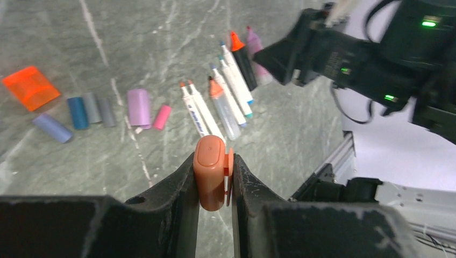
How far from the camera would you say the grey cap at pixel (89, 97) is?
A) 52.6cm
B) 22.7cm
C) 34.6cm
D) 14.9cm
B)
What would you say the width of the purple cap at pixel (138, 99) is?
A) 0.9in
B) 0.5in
A)
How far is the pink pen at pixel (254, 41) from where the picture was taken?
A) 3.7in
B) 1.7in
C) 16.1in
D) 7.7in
C)
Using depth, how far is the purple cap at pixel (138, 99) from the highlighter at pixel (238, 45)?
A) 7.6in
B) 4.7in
A)
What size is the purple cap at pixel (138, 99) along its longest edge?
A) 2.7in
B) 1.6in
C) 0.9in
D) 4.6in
B)
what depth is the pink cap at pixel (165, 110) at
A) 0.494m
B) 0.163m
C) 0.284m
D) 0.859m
C)
